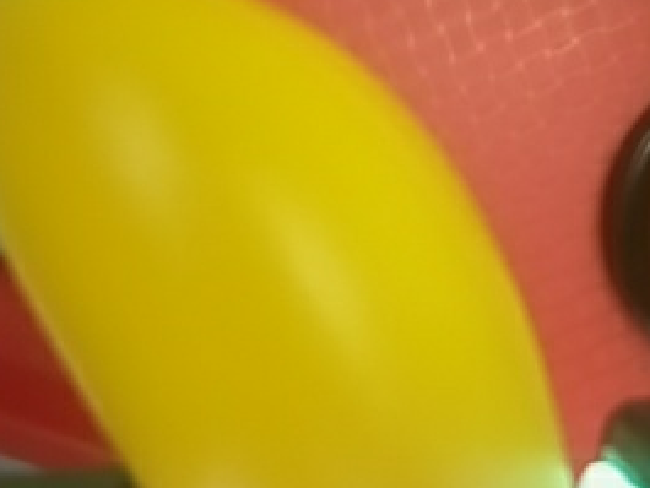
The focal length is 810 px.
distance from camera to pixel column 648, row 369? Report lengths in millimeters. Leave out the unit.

222

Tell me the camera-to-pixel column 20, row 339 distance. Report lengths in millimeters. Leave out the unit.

214

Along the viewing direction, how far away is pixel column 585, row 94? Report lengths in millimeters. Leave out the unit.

208

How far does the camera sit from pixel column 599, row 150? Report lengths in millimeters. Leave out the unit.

211

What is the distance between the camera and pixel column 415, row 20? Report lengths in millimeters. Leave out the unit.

203

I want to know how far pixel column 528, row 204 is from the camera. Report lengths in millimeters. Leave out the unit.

213

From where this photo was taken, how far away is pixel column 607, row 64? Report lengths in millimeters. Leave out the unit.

207

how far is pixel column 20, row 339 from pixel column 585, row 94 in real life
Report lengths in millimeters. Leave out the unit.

160

